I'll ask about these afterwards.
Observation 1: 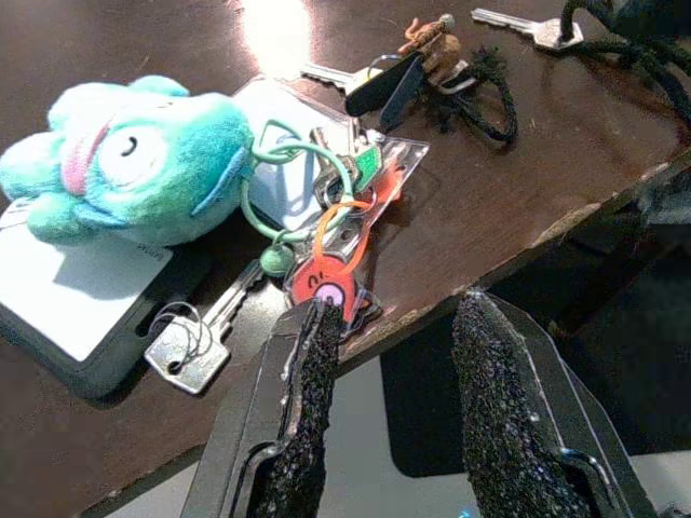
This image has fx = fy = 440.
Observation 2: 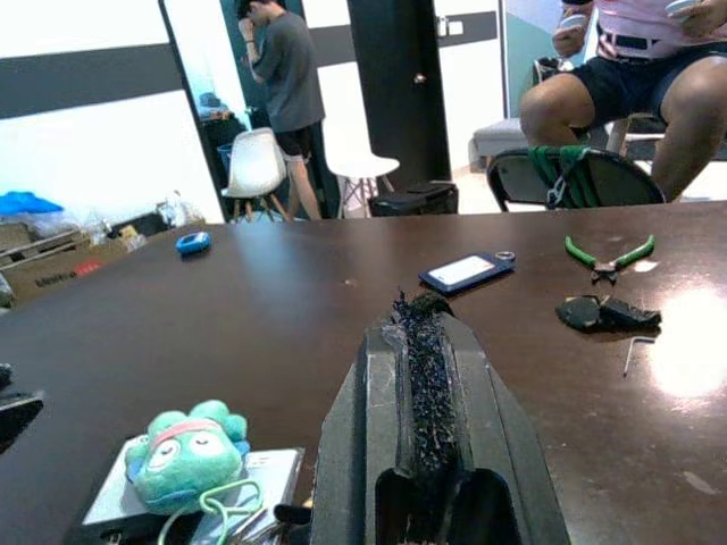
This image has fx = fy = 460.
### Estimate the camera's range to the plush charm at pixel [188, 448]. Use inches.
11.2

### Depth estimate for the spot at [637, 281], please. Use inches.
17.5

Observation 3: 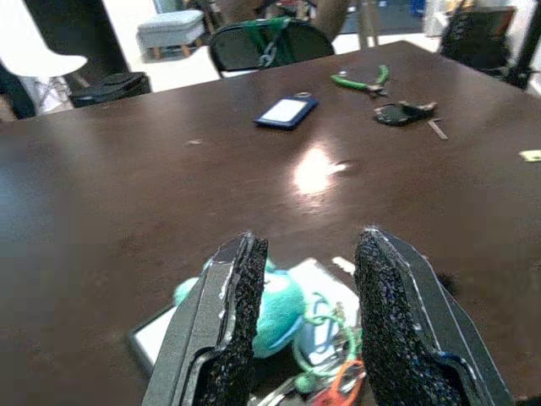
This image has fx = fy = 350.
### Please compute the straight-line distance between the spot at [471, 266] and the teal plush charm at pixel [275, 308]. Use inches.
6.2

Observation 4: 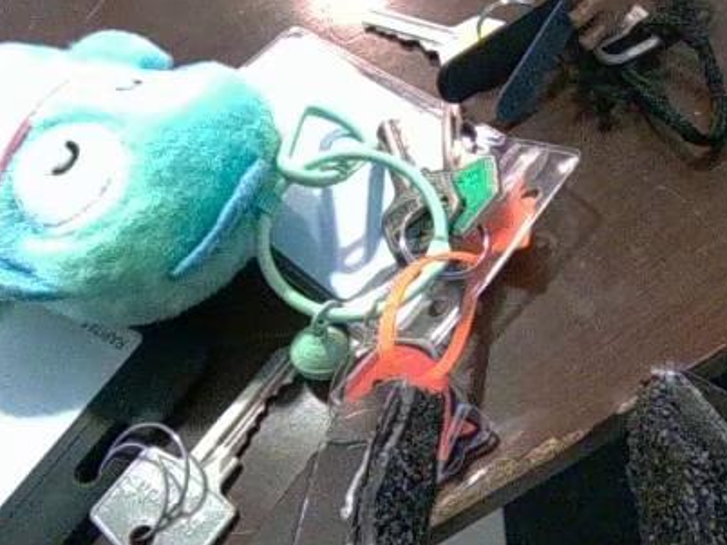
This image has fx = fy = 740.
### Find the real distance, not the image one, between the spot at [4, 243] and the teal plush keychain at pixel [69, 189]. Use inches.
0.7

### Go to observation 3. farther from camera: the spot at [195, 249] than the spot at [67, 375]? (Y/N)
Y

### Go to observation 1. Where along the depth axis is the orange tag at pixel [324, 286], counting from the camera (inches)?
5.7

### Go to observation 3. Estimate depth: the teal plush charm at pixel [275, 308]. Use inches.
8.4

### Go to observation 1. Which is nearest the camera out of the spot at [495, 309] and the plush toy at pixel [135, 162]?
spot at [495, 309]

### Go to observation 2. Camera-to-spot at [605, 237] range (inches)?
21.4

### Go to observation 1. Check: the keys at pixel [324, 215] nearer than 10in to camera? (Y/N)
Y

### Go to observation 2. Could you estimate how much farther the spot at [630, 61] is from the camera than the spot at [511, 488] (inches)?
36.7

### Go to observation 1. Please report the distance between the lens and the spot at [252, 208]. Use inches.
7.1

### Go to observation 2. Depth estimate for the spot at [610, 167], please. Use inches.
33.8

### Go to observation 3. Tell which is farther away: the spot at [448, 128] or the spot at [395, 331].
spot at [448, 128]

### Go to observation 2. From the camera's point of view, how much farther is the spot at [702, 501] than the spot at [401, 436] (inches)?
6.3

